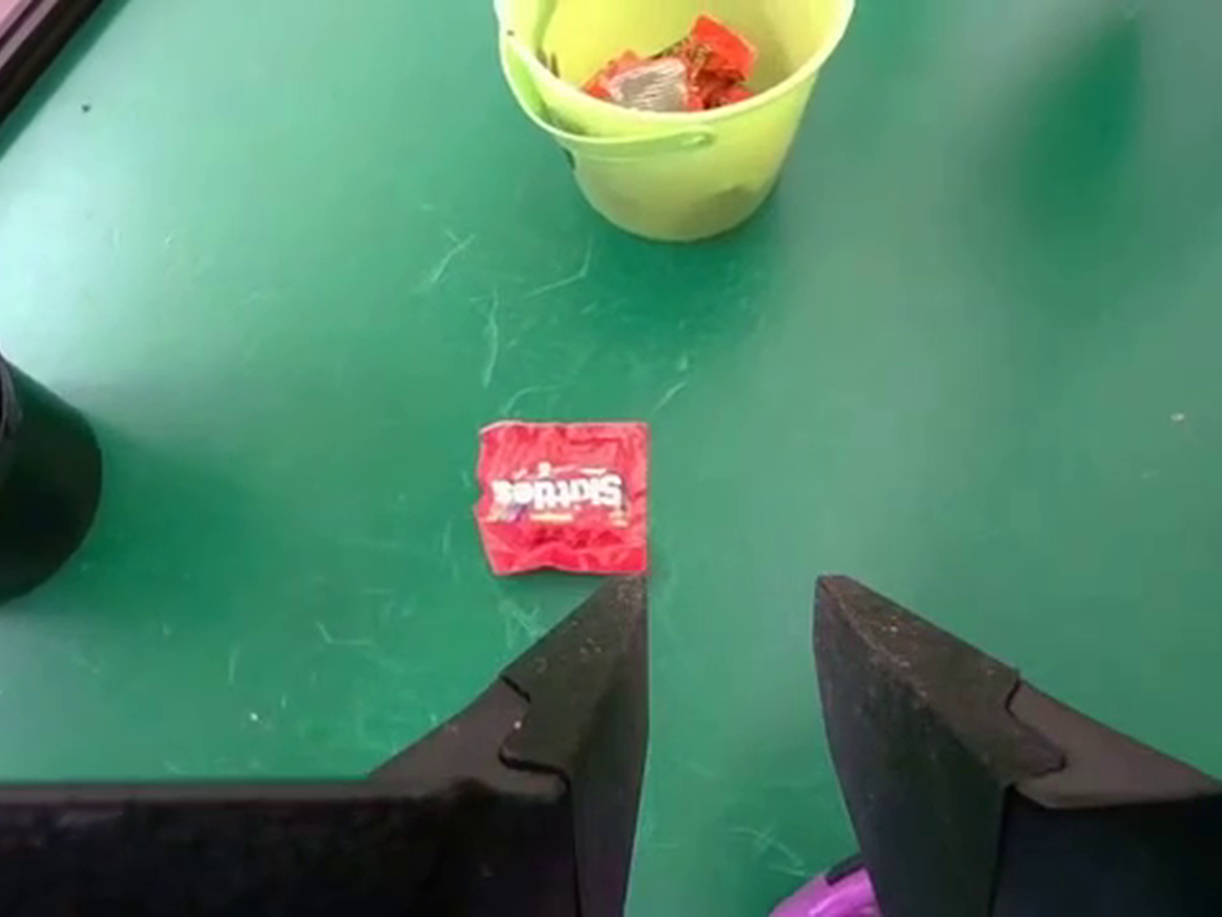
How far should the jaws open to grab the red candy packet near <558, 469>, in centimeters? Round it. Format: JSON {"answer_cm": 7}
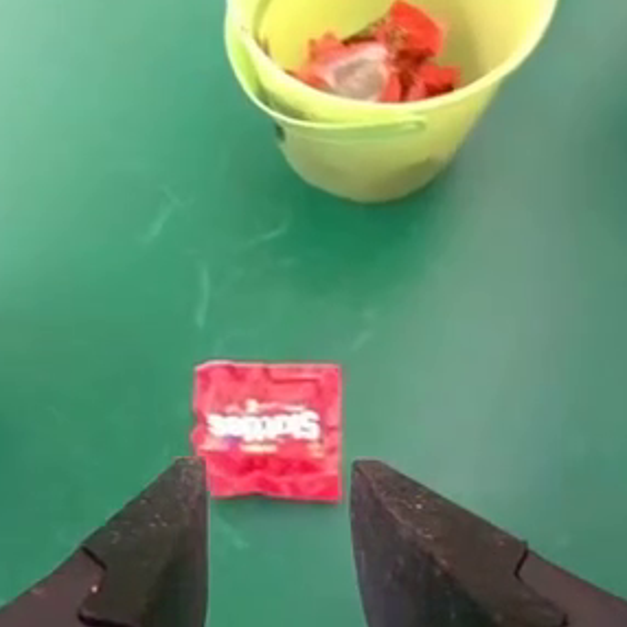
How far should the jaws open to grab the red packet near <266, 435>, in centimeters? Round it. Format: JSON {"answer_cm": 8}
